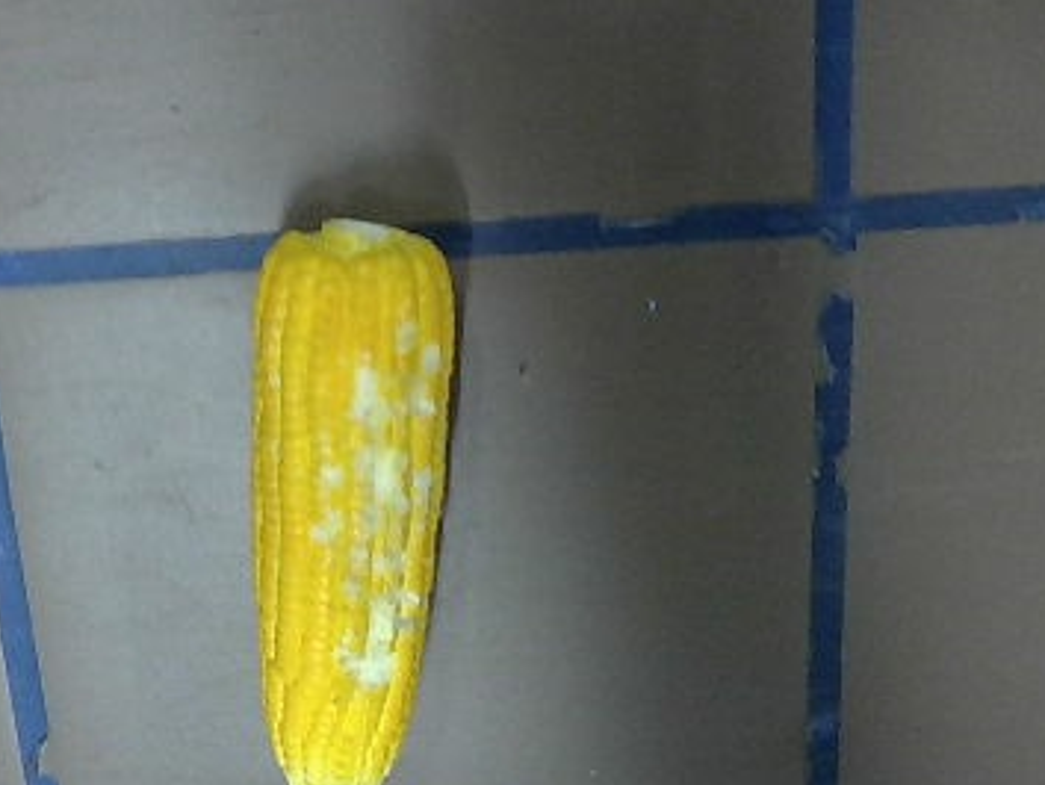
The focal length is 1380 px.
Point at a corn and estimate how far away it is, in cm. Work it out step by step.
Location: (355, 323)
Opposite edges: (257, 534), (434, 539)
Size in pixels = √((434 - 257)² + (539 - 534)²) = 177 px
Actual size ≈ 4.6 cm
Distance = focal length × actual size / size in pixels = 1380 × 4.6 / 177 = 35.9 cm
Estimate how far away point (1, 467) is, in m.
0.396
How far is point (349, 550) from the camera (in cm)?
34.9
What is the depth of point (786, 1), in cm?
35.3
